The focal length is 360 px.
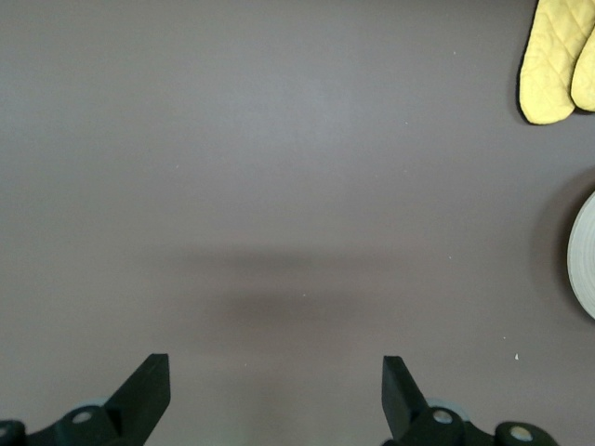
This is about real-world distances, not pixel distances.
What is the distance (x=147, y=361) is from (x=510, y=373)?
27.47 inches

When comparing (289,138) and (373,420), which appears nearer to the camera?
(289,138)

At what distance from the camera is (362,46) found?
549mm

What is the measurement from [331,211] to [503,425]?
1.620 ft

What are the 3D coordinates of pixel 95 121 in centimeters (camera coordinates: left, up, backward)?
(32.2, 16.6, -56.2)

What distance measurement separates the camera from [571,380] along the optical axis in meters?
0.643

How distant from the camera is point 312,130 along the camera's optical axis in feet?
1.862

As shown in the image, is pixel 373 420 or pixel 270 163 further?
pixel 373 420

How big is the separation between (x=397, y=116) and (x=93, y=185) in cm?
49.8

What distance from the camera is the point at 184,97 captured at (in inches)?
21.95

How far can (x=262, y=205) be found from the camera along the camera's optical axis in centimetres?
58.3

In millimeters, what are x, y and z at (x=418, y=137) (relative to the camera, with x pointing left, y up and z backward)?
(-189, 142, -572)

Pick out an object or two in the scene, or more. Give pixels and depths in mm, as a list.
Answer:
- mitt [556,59]: 547 mm

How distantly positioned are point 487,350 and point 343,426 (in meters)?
0.291

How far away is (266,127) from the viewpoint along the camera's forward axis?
0.566 metres

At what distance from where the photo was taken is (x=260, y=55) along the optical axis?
0.549 metres

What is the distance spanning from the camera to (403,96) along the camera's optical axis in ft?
1.843
